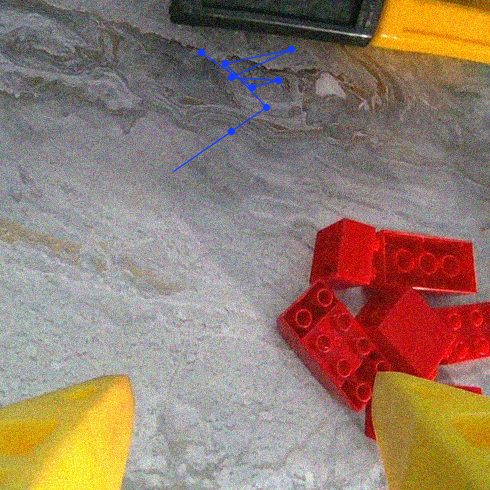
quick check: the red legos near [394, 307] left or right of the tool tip right
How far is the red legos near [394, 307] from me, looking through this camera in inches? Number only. 8.1
